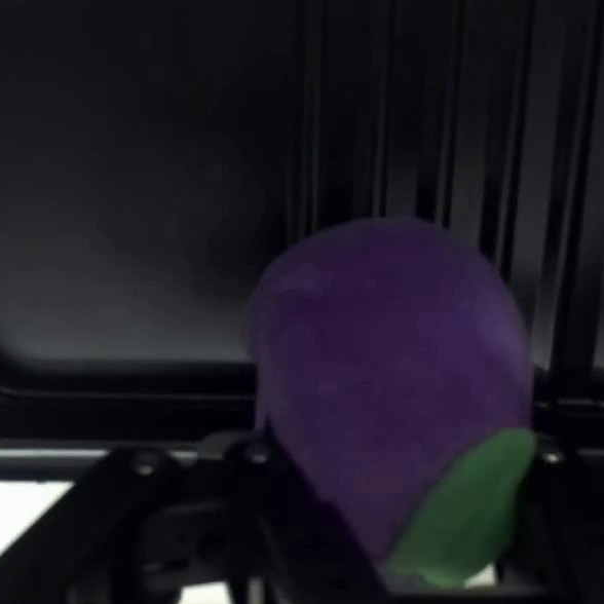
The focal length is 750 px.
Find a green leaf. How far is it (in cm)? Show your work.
Pixel: (454, 539)
Opposite edges: (420, 578), (534, 439)
Apparent size = √((534 − 420)² + (578 − 439)²) = 180 px
Real size ≈ 3.0 cm
Depth = focal length × real size ÷ apparent size = 750 × 3.0 ÷ 180 = 12.5 cm
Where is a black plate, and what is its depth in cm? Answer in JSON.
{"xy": [98, 118], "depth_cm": 21.0}
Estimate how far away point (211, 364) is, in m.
0.227
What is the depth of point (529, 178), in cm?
20.5
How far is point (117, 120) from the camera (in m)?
0.210
